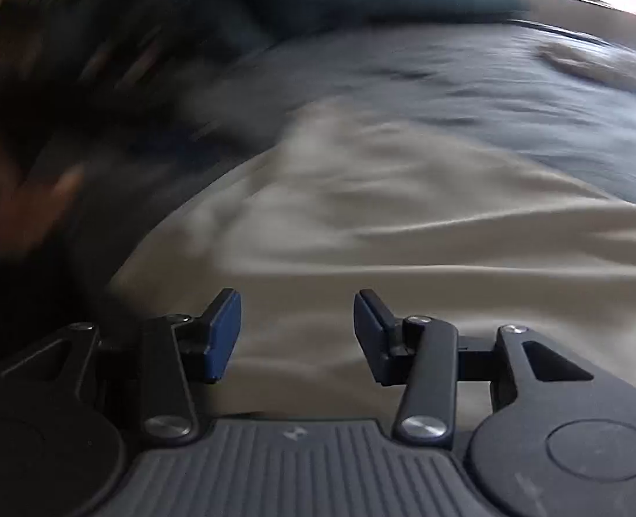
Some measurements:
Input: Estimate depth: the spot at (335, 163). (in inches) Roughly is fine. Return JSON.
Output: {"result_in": 13}
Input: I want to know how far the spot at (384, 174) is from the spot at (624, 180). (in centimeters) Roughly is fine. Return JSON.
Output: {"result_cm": 26}
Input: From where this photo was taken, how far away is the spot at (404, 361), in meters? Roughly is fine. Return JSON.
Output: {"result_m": 0.10}
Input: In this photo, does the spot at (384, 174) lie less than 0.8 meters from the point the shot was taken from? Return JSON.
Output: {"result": true}
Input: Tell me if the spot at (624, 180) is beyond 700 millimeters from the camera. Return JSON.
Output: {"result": false}
